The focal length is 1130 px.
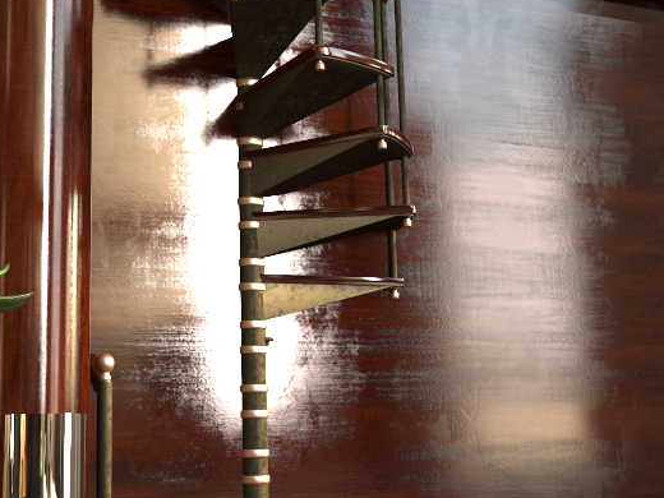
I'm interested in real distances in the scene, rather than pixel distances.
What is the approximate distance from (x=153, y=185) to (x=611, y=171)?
1.51 metres

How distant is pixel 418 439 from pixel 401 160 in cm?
78

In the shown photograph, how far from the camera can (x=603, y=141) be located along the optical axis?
11.9 ft

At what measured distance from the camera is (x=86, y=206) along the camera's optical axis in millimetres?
2551

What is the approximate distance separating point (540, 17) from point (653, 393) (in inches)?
48.7

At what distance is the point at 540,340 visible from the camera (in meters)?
3.40

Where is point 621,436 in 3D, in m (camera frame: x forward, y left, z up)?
(3.47, -0.88, -0.57)

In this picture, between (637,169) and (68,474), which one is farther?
(637,169)

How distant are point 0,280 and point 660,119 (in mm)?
2296

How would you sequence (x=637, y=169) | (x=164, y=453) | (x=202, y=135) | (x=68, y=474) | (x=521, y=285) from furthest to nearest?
(x=637, y=169) > (x=521, y=285) > (x=202, y=135) > (x=164, y=453) > (x=68, y=474)

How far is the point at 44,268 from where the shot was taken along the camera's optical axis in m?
2.43

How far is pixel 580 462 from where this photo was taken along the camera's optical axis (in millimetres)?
3387

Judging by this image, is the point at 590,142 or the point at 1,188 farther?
the point at 590,142

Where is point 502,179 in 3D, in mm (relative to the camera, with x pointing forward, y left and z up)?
(3437, -517, 212)

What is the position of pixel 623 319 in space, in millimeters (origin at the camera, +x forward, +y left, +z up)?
(3543, -908, -220)

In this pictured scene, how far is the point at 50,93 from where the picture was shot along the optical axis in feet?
8.18

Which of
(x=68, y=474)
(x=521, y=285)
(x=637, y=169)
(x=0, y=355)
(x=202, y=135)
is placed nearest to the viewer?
(x=68, y=474)

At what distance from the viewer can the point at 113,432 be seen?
2.82 meters

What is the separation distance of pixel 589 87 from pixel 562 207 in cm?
43

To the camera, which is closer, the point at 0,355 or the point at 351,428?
the point at 0,355

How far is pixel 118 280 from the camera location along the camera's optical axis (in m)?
2.88

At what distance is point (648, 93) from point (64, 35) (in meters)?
2.04

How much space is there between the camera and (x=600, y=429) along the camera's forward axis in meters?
3.44
